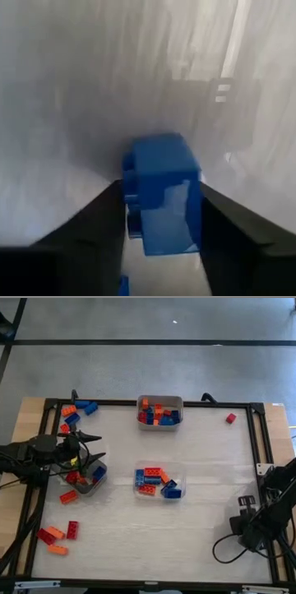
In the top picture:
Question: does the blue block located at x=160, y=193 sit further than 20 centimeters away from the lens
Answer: No

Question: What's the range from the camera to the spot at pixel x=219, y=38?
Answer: 9.5 centimeters

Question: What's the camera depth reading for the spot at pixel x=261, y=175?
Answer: 11.7 centimeters

